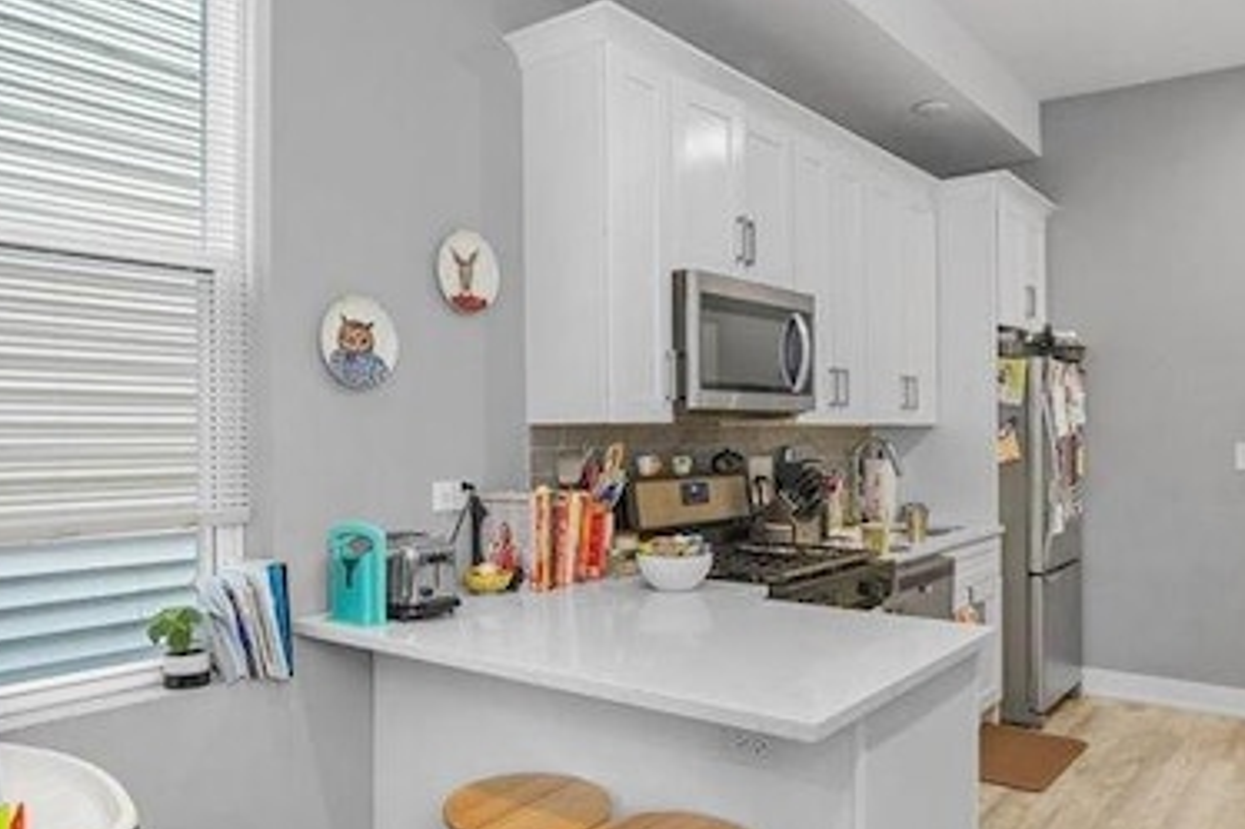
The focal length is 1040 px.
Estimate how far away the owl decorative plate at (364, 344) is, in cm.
254.5
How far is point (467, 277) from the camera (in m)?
2.84
